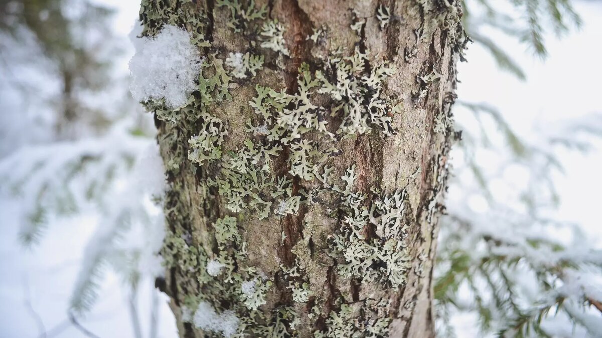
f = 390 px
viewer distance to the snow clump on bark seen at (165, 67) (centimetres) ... 23.7
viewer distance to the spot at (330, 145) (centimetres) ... 23.4
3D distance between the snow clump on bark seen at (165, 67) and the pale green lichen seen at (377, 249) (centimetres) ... 17.8
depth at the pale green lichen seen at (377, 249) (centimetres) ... 26.5
